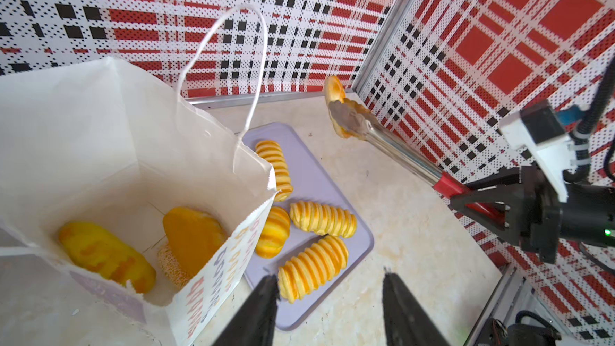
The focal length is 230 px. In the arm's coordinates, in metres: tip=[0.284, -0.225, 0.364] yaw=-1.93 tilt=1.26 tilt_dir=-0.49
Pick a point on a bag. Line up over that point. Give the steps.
Bag: pixel (100, 150)
Where the gripper would land: below the picture
Offset right in the picture: about -0.215 m
Offset up in the picture: about 0.168 m
Picture right, in the arm's axes = (cos(yaw), sin(yaw)) = (cos(-1.93), sin(-1.93)) = (-0.352, -0.936)
Picture up, in the arm's axes = (-sin(yaw), cos(yaw)) = (0.936, -0.352)
Move = offset right * picture right + offset up * picture up = -0.215 * (-0.352, -0.936) + 0.168 * (0.936, -0.352) = (0.233, 0.142) m
Goal = tip + move = (0.284, -0.225) + (0.233, 0.142) = (0.517, -0.083) m
Distance to move = sqrt(0.233^2 + 0.142^2) = 0.273 m
Already lined up (within 0.02 m)? 0.273 >= 0.02, so no
